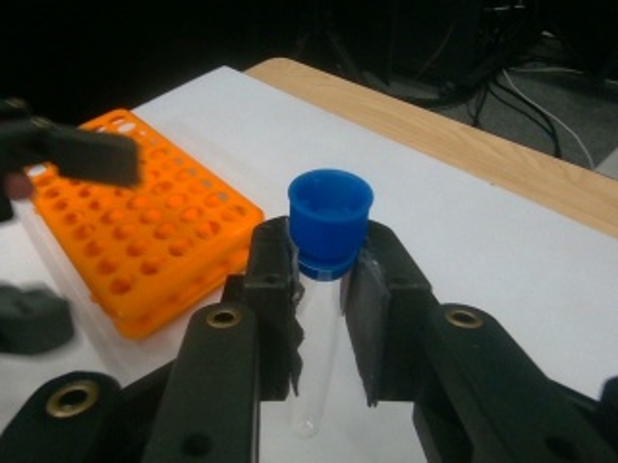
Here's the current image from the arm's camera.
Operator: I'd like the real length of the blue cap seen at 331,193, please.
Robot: Looks like 0.9 in.
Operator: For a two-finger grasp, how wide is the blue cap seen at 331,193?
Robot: About 0.6 in across.
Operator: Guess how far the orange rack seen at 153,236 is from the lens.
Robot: Its depth is about 11.7 in.
